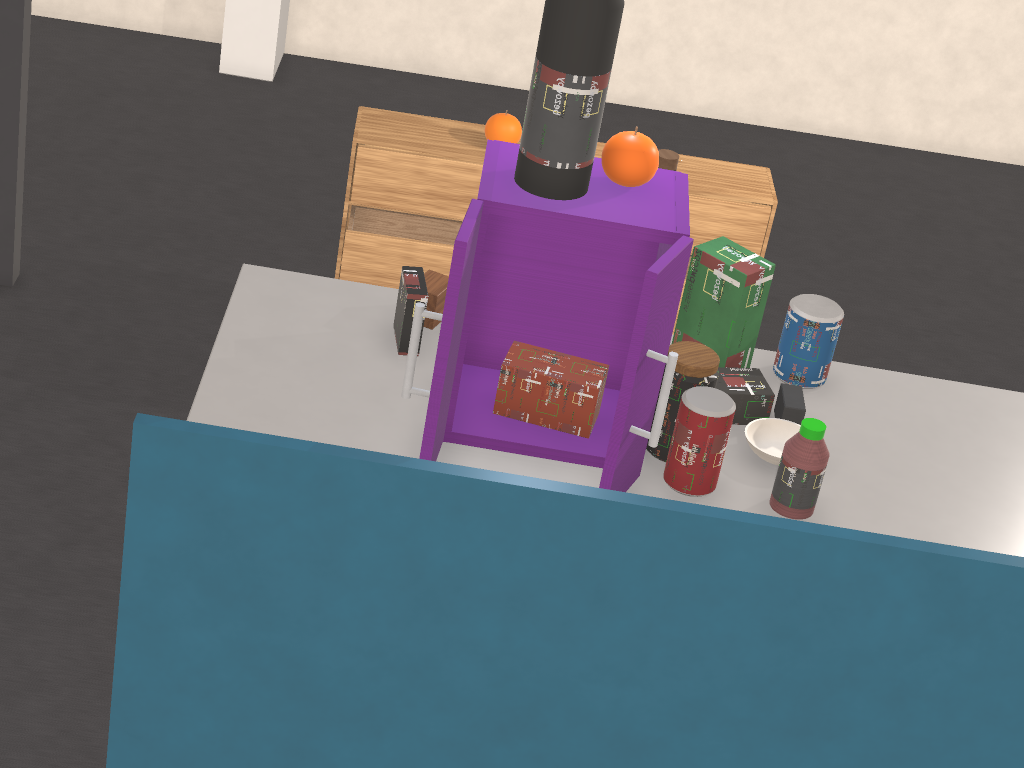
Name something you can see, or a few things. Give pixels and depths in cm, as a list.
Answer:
- bottle (801,471): 248.2 cm
- box (405,306): 266.6 cm

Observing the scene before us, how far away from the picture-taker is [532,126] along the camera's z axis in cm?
237.7

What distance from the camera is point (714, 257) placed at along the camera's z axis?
105.53 inches

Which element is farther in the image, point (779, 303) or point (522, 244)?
point (779, 303)

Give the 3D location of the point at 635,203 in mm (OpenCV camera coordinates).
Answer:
(144, -211, 2431)

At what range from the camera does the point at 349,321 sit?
2.76 metres

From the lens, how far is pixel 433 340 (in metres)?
2.75

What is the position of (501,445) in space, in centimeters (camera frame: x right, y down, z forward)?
(-1.3, 7.5, 253.8)

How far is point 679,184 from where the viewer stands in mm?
2496

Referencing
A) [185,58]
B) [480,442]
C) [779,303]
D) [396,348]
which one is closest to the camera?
[480,442]

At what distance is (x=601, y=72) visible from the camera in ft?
7.67

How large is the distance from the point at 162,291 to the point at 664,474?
229.8 centimetres

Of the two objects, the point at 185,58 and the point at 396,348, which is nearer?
the point at 396,348

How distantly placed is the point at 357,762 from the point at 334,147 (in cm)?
324.5

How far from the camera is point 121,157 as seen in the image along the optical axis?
5.14m

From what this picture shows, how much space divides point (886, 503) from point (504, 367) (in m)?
0.50

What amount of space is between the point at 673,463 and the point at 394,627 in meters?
0.46

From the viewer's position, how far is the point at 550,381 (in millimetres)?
2543
